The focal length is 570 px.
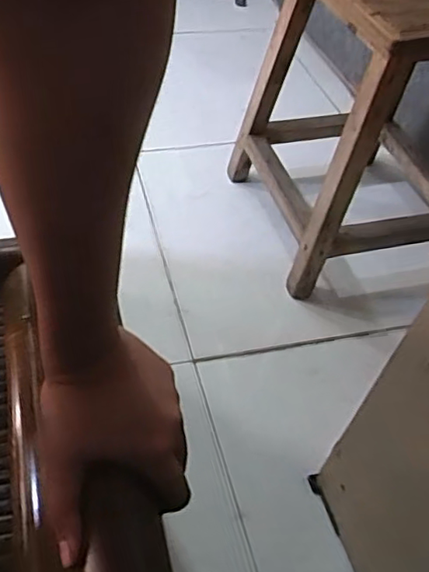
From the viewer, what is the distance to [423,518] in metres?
0.611

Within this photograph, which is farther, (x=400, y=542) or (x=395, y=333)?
(x=395, y=333)

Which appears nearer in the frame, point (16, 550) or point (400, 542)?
point (16, 550)

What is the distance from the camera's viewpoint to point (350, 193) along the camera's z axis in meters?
0.856

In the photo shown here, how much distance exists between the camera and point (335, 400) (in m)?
0.955

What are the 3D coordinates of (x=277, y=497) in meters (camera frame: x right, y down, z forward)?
(0.078, 0.273, 0.873)

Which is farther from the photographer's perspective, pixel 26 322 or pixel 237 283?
pixel 237 283

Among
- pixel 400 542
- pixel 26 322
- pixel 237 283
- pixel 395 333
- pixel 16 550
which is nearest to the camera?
pixel 16 550

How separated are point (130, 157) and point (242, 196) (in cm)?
93.4

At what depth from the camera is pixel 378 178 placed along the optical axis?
4.224 feet

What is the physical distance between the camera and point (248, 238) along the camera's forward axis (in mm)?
1139

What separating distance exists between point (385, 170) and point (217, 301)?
47.8 centimetres

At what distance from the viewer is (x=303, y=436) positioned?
93.1cm

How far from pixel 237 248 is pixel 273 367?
0.787 feet

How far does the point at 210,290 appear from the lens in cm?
114.7

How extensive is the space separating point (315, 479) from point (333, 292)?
0.332 meters

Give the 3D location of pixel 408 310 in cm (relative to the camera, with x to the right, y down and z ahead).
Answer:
(31.7, 2.7, 103.8)

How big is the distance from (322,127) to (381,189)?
0.751ft

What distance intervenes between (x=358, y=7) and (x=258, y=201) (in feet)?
1.622

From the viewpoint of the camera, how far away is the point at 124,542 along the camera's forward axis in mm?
345

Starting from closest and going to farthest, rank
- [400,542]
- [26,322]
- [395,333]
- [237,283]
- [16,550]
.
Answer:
[16,550], [26,322], [400,542], [395,333], [237,283]

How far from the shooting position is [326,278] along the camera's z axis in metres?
1.067

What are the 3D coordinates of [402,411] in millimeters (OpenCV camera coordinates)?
(177, 112, 624)
